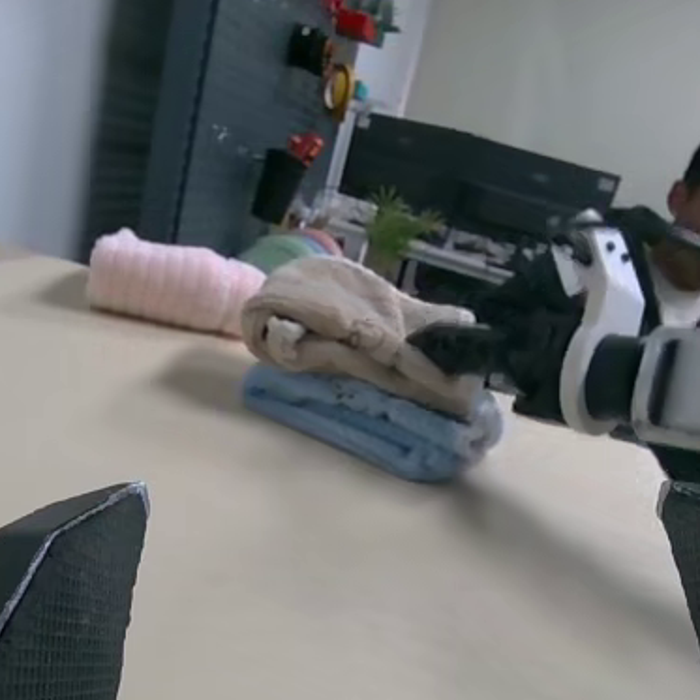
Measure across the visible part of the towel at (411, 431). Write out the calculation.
Actual size ≈ 14.7 cm
Edges: (260, 414), (498, 441)
Size in the image = √((498 − 260)² + (441 − 414)²) = 240 px
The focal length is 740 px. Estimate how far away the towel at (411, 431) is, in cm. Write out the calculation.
Distance from the camera = focal length × actual size / size in the image = 740 × 14.7 / 240 = 45.3 cm
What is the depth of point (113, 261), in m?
0.550
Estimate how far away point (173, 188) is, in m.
1.076
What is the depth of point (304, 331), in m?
0.438
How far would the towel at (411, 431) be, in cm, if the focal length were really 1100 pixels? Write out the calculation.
Distance from the camera = focal length × actual size / size in the image = 1100 × 14.7 / 240 = 67.4 cm
